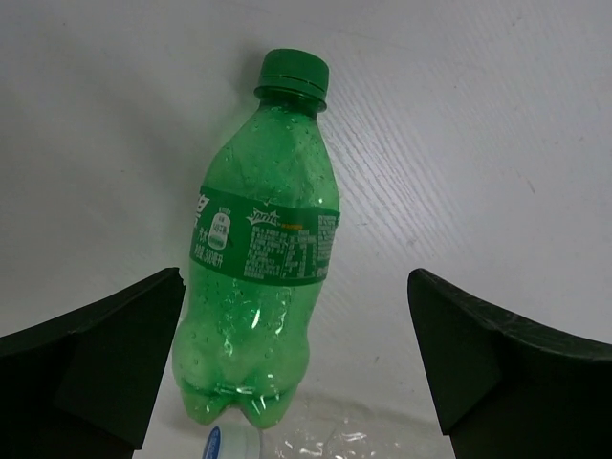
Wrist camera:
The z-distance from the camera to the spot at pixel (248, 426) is 19 cm.
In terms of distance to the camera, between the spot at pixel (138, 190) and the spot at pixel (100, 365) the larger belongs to the spot at pixel (138, 190).
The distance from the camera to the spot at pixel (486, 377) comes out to 9 cm.
